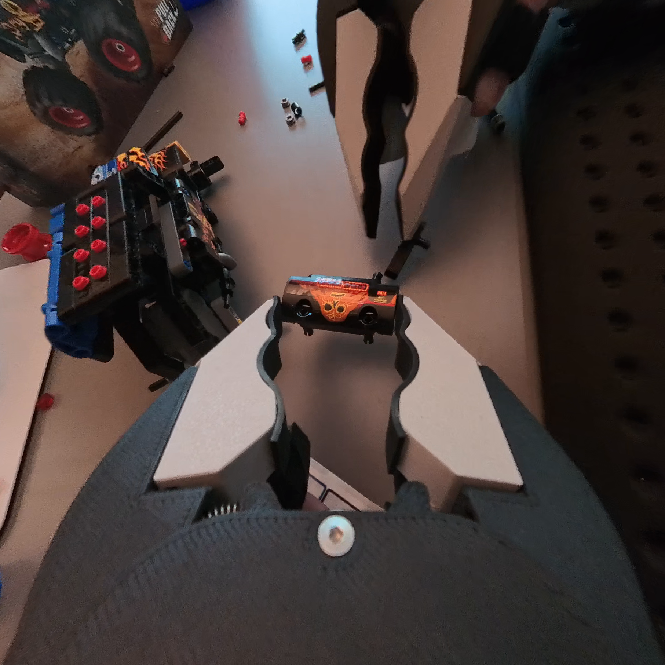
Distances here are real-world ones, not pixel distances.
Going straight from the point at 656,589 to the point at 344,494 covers 4.7 inches.
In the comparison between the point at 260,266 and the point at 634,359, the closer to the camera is the point at 634,359.
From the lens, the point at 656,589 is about 4.0 inches away.
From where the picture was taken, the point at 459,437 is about 2.7 inches away.
